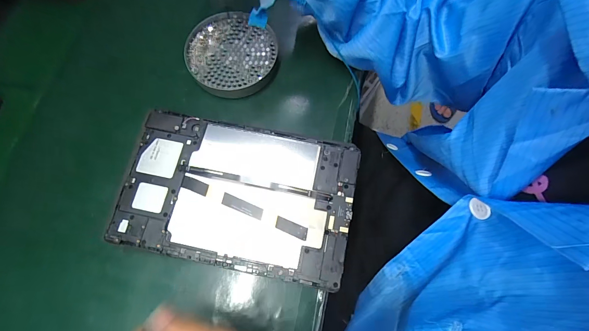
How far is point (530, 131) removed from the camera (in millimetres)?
213

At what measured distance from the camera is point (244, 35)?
395mm

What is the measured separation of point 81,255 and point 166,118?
172 mm

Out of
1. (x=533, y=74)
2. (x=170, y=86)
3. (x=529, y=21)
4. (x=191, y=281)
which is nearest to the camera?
(x=533, y=74)

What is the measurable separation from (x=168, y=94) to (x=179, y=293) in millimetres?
234

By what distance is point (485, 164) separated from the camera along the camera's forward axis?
263 millimetres

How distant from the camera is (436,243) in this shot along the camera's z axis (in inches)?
12.41

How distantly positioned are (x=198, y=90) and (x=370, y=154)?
31.6 cm

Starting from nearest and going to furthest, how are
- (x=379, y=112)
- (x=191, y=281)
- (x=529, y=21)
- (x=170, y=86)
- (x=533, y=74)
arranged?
(x=533, y=74) < (x=529, y=21) < (x=191, y=281) < (x=170, y=86) < (x=379, y=112)

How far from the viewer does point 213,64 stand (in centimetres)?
38.4

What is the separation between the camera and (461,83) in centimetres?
34.5

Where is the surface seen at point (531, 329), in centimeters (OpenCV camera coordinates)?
(15.7, 10.9, 20.1)

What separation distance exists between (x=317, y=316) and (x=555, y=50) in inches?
12.03

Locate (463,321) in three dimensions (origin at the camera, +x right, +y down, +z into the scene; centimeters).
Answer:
(13.1, 12.1, 23.5)

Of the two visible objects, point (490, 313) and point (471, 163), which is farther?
point (471, 163)

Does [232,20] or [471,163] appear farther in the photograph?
[232,20]

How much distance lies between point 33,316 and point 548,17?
1.797 feet

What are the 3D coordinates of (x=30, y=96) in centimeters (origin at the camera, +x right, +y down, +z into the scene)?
(-33.4, -8.8, 38.4)

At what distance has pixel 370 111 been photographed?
116.5cm

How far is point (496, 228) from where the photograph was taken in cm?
25.4

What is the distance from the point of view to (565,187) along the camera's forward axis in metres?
0.209

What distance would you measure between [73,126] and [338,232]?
1.114ft

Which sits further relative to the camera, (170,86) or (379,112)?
(379,112)
